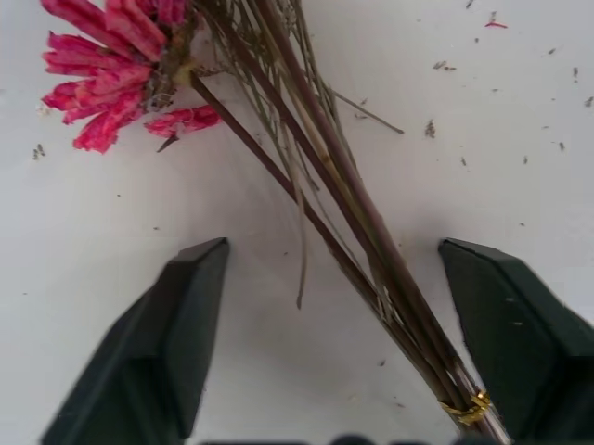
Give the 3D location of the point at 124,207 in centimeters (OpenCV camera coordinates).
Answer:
(-5.1, -0.6, 10.7)

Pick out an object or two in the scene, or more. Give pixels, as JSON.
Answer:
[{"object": "gold tie", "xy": [480, 403]}]

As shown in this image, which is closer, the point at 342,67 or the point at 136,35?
the point at 136,35

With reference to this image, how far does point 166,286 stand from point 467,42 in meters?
0.113

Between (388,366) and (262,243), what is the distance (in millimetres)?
50

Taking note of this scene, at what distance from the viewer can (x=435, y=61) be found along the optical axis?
0.368 ft

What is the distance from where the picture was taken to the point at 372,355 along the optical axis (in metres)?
0.104

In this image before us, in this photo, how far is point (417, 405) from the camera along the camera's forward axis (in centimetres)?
10.4

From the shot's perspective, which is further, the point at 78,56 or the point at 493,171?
the point at 493,171

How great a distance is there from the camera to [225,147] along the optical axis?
0.350ft

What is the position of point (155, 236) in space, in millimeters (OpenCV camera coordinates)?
(-41, 3, 106)

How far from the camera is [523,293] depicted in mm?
71

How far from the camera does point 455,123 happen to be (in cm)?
11.1

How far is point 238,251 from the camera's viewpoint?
10.6 centimetres

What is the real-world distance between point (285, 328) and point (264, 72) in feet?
0.226

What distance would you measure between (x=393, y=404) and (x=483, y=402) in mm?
24

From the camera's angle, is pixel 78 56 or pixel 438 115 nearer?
pixel 78 56

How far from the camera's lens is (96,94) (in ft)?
0.289
